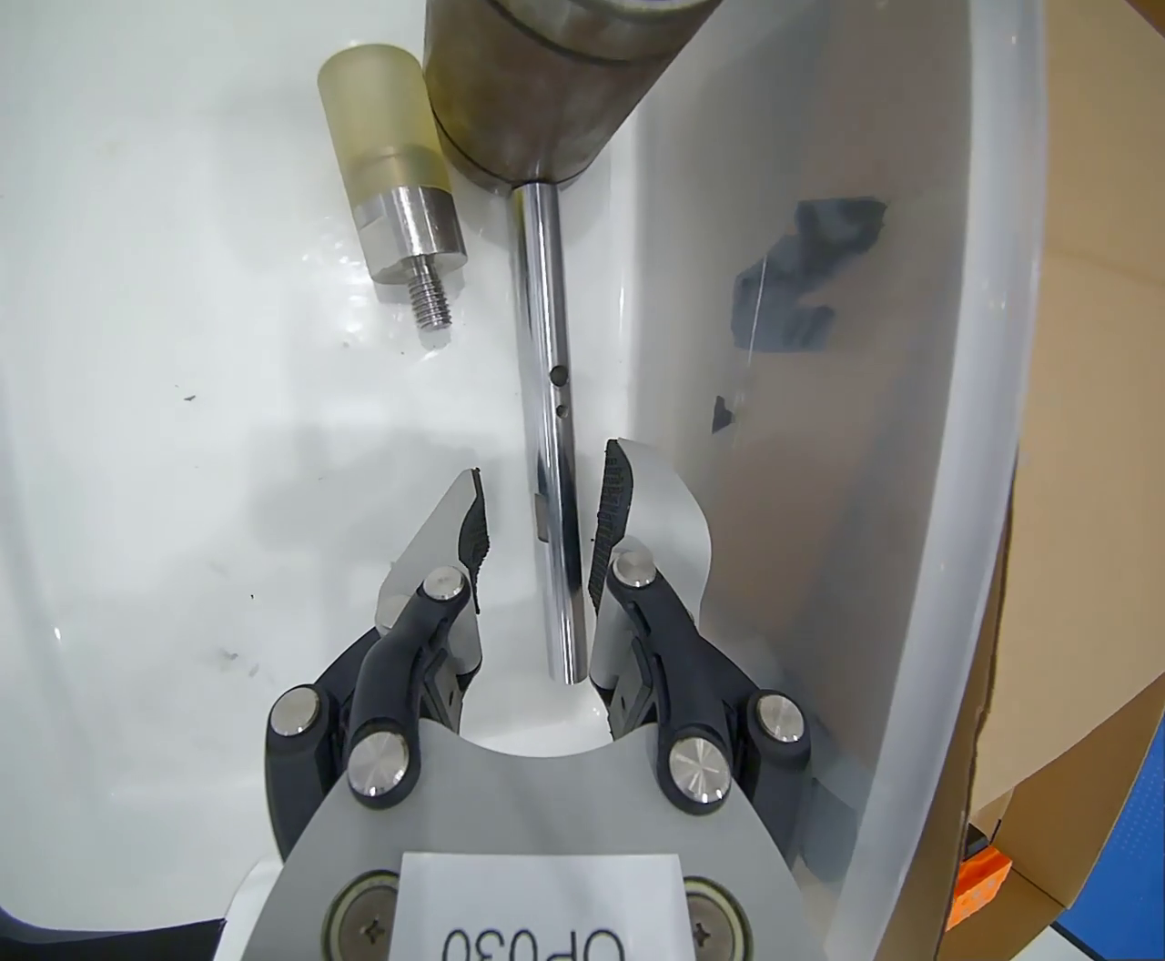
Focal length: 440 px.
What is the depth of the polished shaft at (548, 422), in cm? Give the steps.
Actual span ≈ 15.0 cm
Edges: (533, 183), (566, 681)
Span in pixels = √((566 − 533)² + (681 − 183)²) = 499 px
Distance from the camera = focal length × actual span ÷ span in pixels = 440 × 15.0 ÷ 499 = 13.2 cm
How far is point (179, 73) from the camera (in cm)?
10.0
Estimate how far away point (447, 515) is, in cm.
10.6
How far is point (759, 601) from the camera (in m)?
0.10
